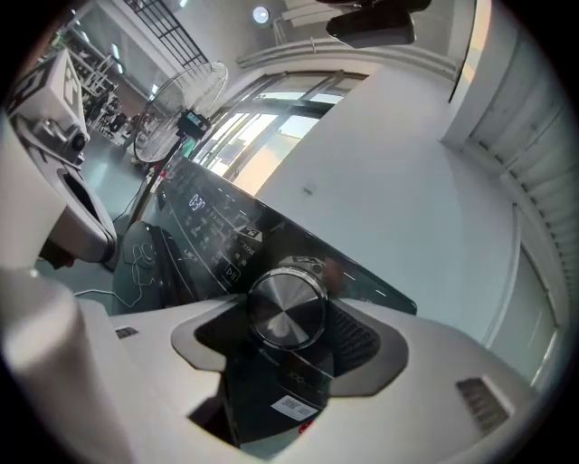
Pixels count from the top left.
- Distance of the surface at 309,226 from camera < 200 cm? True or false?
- True
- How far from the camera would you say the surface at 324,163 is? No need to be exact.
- 104 cm
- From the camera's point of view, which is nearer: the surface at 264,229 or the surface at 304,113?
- The surface at 264,229
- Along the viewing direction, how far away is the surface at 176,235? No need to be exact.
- 15 cm
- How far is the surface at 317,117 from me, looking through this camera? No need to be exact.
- 168 cm
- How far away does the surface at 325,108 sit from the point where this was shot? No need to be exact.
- 158 cm
